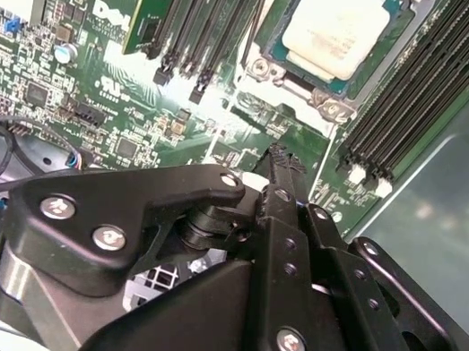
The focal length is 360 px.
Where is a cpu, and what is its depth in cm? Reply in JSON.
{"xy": [341, 32], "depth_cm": 17.7}
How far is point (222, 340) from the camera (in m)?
0.064
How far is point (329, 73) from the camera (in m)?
0.189
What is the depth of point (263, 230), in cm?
9.6
